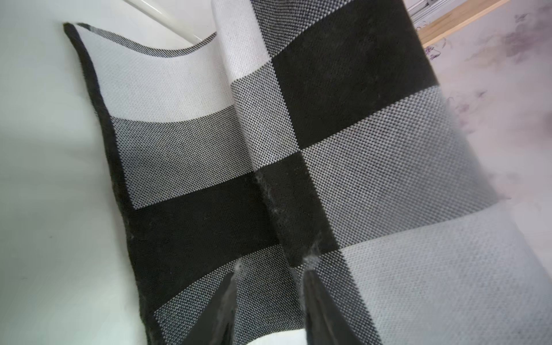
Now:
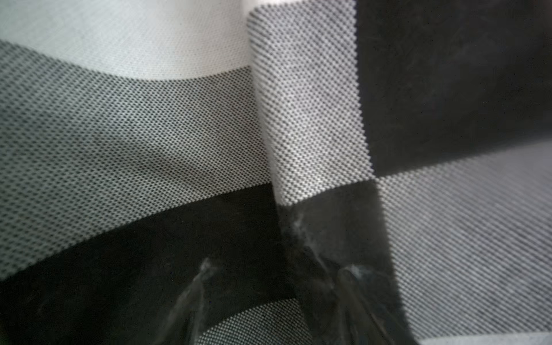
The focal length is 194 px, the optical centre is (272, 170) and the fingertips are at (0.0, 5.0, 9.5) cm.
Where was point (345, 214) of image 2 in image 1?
[289, 174]
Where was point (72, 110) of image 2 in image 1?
[157, 143]
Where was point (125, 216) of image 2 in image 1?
[182, 191]
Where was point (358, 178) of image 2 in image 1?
[292, 152]
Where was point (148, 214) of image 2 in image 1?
[193, 191]
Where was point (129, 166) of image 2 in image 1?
[183, 166]
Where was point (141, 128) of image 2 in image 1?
[188, 146]
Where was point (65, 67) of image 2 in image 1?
[153, 124]
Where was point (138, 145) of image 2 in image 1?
[186, 155]
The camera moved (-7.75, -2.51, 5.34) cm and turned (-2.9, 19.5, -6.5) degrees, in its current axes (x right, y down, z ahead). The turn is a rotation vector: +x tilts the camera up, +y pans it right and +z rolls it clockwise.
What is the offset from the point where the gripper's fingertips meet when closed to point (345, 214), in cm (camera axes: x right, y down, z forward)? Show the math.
In image 1: (289, 174)
Lens distortion: small
Without the rotation = (289, 174) rotated by (2.9, -19.5, 6.5) degrees = (222, 162)
Parallax in x = 222 − 345 = -123 px
Pixels from centre = 222 − 272 = -50 px
Depth = (focal length × move right − pixels from centre × move ahead) ÷ parallax = (194 × (-7.75) − (-50) × 5.34) ÷ (-123) = (-1503.5 − (-267)) ÷ (-123) = -1236.5 ÷ (-123) = 10.1 cm
Right of the camera = (x − centre x) × depth ÷ focal length = (345 − 272) × 10.1 ÷ 194 = 3.8 cm
Down from the camera = (y − centre y) × depth ÷ focal length = (214 − 170) × 10.1 ÷ 194 = 2.3 cm
From the fingertips = (right, down, depth) − fingertips = (3.8, 2.3, 10.1) − (0.0, 5.0, 9.5) = (3.8, -2.7, 0.6) cm
Between the fingers? no
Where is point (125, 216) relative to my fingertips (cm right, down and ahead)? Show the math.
In image 1: (182, 191)
Lens distortion: small
Without the rotation = (182, 191) rotated by (2.9, -19.5, 6.5) degrees = (81, 168)
Parallax in y = 168 − 216 = -48 px
Pixels from centre = 168 − 170 = -2 px
Depth = (focal length × move down − pixels from centre × move ahead) ÷ parallax = (194 × (-2.51) − (-2) × 5.34) ÷ (-48) = (-486.94 − (-10.68)) ÷ (-48) = -476.26 ÷ (-48) = 9.9 cm
Right of the camera ≈ -7.5 cm
Down from the camera ≈ 2.2 cm
From the fingertips = (right, down, depth) − fingertips = (-7.5, 2.2, 9.9) − (0.0, 5.0, 9.5) = (-7.5, -2.8, 0.4) cm
Between the fingers? no
